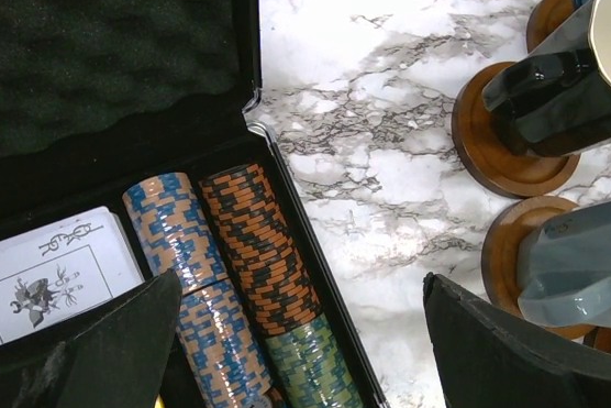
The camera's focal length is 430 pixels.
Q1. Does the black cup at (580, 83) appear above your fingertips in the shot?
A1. yes

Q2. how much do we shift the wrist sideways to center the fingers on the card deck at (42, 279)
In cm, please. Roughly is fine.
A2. left by 15 centimeters

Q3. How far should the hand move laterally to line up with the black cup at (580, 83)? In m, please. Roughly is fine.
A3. right by 0.15 meters

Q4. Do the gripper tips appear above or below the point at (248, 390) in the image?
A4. above

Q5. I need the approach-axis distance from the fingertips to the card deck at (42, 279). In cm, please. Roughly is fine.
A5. around 5 centimeters

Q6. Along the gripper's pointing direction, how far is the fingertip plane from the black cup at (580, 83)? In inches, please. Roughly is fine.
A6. around 5 inches

